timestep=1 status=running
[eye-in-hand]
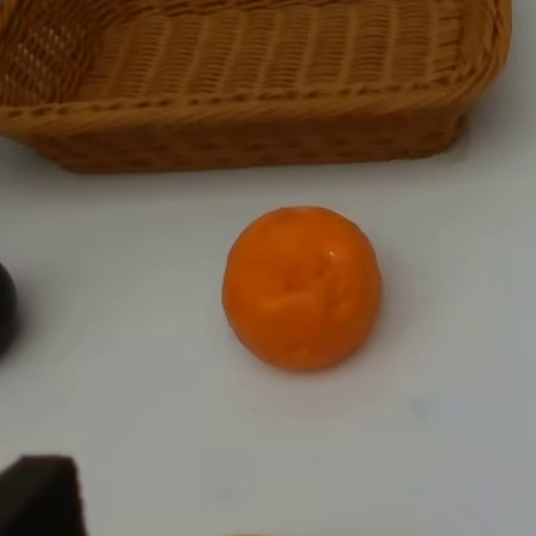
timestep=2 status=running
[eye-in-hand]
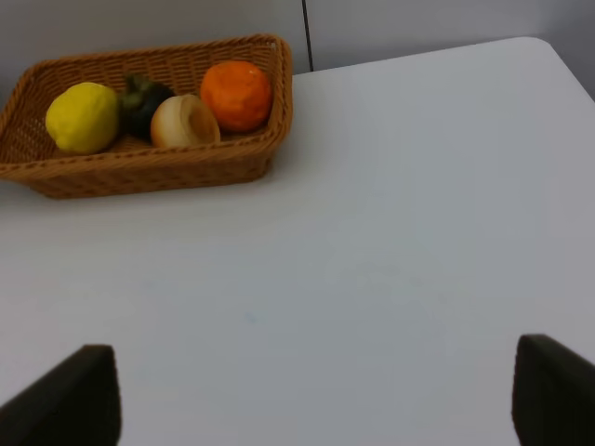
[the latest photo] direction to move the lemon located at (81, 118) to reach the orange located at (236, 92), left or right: right
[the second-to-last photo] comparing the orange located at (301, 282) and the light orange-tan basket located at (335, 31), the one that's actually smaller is the orange.
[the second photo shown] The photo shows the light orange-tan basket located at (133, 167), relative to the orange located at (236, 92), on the left.
